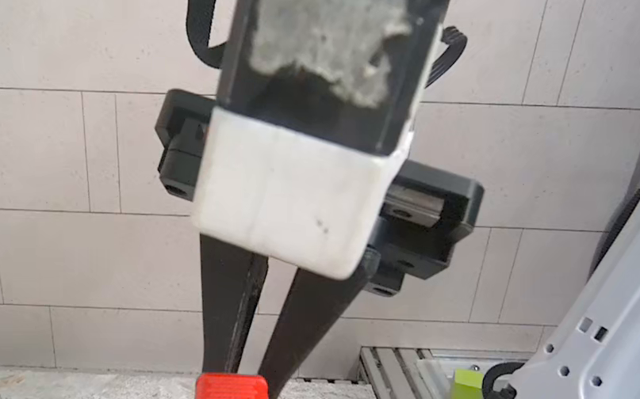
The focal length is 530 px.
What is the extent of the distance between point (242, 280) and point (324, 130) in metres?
0.082

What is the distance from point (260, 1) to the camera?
8.6 centimetres

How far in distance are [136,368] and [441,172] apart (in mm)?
622

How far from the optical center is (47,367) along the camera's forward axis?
65.4cm

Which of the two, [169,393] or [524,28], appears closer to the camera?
[169,393]

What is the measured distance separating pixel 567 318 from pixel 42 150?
53.5cm

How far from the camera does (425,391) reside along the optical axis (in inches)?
25.32

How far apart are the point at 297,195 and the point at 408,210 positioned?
0.086 m

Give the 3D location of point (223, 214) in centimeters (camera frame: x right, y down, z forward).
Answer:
(-1.7, 0.3, 9.0)

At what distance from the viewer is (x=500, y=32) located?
63.7cm

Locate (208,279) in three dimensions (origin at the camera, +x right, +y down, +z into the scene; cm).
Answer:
(-3.6, 2.4, 16.0)

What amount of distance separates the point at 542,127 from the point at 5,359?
723 millimetres

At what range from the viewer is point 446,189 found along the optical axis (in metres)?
0.167

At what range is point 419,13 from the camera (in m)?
0.087

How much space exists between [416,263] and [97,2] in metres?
0.502

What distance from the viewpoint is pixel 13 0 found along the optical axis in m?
0.533

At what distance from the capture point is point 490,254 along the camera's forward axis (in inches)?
28.02

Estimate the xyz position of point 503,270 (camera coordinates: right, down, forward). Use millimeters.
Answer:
(221, 90, 722)

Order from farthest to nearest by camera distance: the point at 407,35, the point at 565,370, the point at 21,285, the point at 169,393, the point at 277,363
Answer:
1. the point at 21,285
2. the point at 169,393
3. the point at 565,370
4. the point at 277,363
5. the point at 407,35

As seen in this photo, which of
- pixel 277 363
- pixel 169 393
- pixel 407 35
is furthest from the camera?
pixel 169 393

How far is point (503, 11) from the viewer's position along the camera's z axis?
63.2 centimetres

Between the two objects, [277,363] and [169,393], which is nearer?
[277,363]

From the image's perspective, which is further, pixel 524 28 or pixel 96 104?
pixel 524 28
